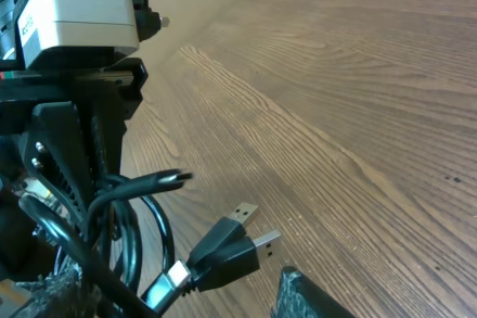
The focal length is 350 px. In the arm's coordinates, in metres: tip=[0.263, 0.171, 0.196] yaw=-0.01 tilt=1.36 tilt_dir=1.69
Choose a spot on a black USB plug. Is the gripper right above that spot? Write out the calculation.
Black USB plug: pixel (234, 259)
Spot straight below the gripper: below the image
Error right in the image ~ -0.005 m
Error up in the image ~ 0.034 m
Image right, in the arm's axes = (cos(yaw), sin(yaw)) = (cos(-0.01), sin(-0.01)) = (1.000, -0.010)
Image up, in the arm's axes = (-sin(yaw), cos(yaw)) = (0.010, 1.000)
Move = error right * image right + error up * image up = -0.005 * (1.000, -0.010) + 0.034 * (0.010, 1.000) = (-0.005, 0.034) m
New position = tip + move = (0.263, 0.171) + (-0.005, 0.034) = (0.258, 0.205) m
Distance to move = sqrt((-0.005)**2 + 0.034**2) = 0.034 m
Lined up (within 0.02 m)? 0.034 >= 0.02, so no
